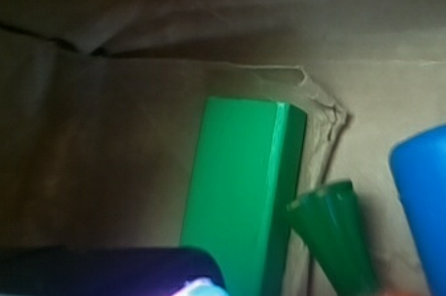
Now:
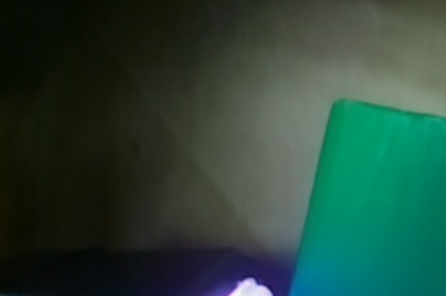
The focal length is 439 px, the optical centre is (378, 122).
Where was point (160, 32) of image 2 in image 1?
[161, 87]
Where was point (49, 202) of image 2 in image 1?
[92, 178]
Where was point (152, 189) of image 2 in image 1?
[154, 168]
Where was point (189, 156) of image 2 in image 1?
[175, 151]
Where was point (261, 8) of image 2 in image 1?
[214, 77]
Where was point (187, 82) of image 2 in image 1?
[174, 113]
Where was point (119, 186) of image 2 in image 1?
[135, 168]
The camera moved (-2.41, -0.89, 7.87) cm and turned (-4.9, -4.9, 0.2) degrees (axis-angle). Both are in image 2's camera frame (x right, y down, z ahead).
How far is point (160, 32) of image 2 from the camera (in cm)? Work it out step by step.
In image 1: (161, 87)
Lens distortion: too large to triangulate
Depth: about 7.9 cm
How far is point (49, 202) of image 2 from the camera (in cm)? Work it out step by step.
In image 1: (92, 178)
Lens distortion: too large to triangulate
Depth: about 8.2 cm
